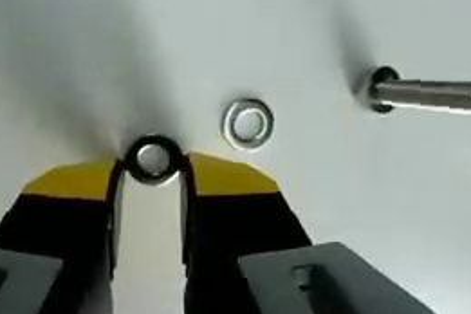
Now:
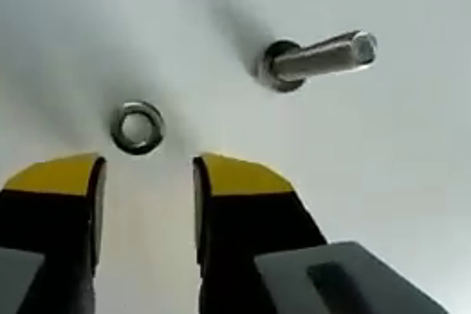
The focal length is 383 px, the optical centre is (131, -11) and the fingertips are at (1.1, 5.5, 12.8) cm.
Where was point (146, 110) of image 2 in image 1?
[262, 105]
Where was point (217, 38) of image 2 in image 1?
[328, 50]
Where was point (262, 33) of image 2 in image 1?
[365, 55]
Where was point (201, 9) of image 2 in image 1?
[320, 18]
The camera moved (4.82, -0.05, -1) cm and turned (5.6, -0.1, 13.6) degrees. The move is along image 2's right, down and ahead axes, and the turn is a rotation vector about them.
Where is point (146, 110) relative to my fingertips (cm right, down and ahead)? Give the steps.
In image 1: (262, 105)
Lens distortion: large, but it mostly cancels out here
With the camera's turn undone = (262, 105) rotated by (-5.6, 0.1, -13.6) degrees = (296, 111)
Shift in x = 296 - 146 = 150 px
Pixels from centre = 296 - 131 = 165 px
Depth = (focal length × move right - pixels from centre × move ahead) / shift = (383 × 4.82 - 165 × (-1)) / 150 = (1846.06 - (-165)) / 150 = 2011.06 / 150 = 13.4 cm
Right of the camera = (x - centre x) × depth / focal length = (146 - 131) × 13.4 / 383 = 0.5 cm
Down from the camera = (y - centre y) × depth / focal length = (110 - (-11)) × 13.4 / 383 = 4.2 cm
From the fingertips = (right, down, depth) - fingertips = (0.5, 4.2, 13.4) - (1.1, 5.5, 12.8) = (-0.6, -1.3, 0.6) cm
Is that point where the fingertips would close? maybe
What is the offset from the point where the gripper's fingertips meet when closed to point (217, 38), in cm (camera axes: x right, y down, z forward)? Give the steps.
In image 1: (328, 50)
Lens distortion: too large to triangulate
Depth ≈ 13.7 cm
Right of the camera = (x - centre x) × depth / focal length = (217 - 131) × 13.7 / 383 = 3.1 cm
Down from the camera = (y - centre y) × depth / focal length = (38 - (-11)) × 13.7 / 383 = 1.8 cm
From the fingertips = (right, down, depth) - fingertips = (3.1, 1.8, 13.7) - (1.1, 5.5, 12.8) = (2.0, -3.7, 0.9) cm
Is that point where the fingertips would close? no
